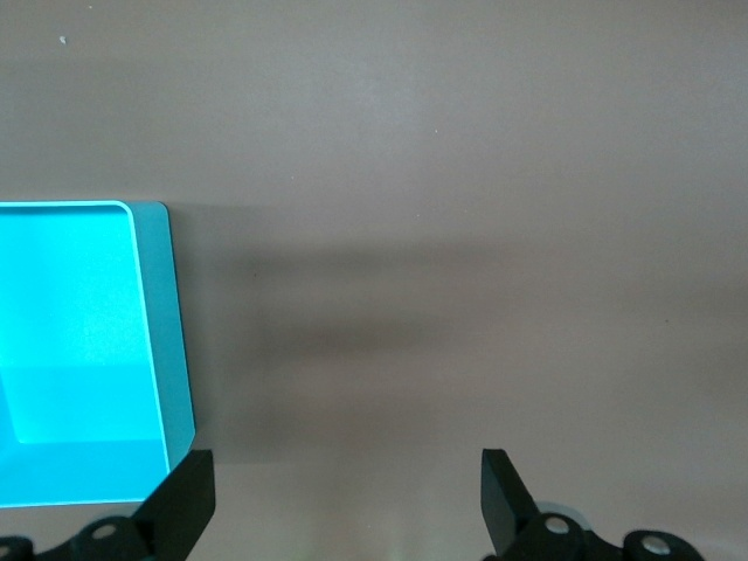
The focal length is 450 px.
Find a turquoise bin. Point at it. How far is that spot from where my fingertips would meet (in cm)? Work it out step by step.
Where the fingertips would meet: pixel (349, 456), depth ≈ 16.4 cm
Turquoise bin: pixel (97, 423), depth ≈ 56.8 cm
Ahead = object depth - fingertip depth = 56.8 - 16.4 = 40.4 cm
Right of the fingertips ≈ -34.4 cm
Down from the fingertips ≈ 11.2 cm
Straight-line distance = √(ahead² + right² + down²) = √(40.4² + (-34.4)² + 11.2²) = 54.2 cm
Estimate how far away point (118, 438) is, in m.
0.57
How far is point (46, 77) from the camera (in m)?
0.46
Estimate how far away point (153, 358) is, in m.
0.45
